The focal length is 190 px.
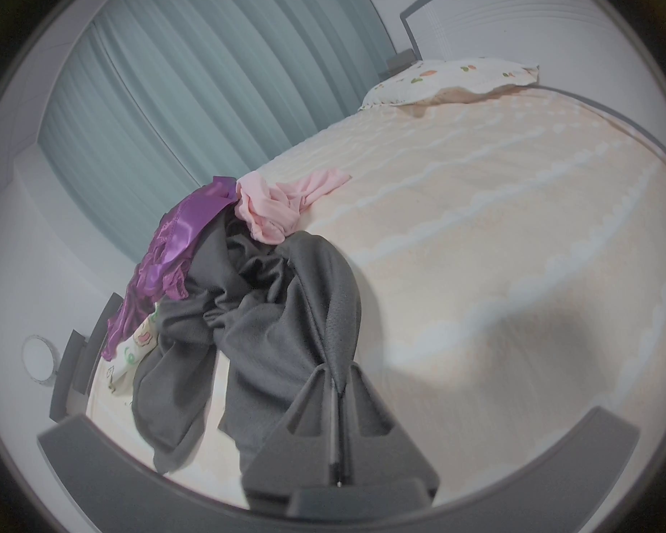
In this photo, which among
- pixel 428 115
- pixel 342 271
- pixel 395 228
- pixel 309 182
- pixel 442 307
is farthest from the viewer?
pixel 428 115

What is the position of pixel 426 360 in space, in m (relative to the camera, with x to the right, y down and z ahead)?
(0.046, 0.047, 0.081)

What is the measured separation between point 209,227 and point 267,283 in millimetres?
74

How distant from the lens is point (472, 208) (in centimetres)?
12.2

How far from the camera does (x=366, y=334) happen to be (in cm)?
10.4

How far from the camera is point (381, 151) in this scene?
0.27m

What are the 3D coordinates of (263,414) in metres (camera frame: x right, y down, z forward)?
(-0.040, 0.084, 0.086)

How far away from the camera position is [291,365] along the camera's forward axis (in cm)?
9.3

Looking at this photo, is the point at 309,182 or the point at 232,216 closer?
the point at 232,216

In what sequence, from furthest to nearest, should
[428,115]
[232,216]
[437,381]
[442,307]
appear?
[428,115] > [232,216] > [442,307] > [437,381]

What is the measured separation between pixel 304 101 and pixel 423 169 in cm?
127.3

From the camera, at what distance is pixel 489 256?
0.09m

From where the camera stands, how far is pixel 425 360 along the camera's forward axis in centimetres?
8.1

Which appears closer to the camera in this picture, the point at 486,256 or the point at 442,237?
the point at 486,256

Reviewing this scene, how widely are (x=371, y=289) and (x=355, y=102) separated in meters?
1.43

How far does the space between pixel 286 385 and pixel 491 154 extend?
0.28m

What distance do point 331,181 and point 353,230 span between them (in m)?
0.12

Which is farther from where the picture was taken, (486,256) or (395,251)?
(395,251)

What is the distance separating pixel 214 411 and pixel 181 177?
176.7 cm

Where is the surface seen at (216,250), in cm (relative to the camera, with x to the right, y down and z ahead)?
(-9.7, -1.3, 14.0)

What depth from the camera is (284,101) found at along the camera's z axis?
95.0 centimetres

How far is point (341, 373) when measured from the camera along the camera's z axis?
75 mm

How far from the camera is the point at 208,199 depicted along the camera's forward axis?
0.16 metres
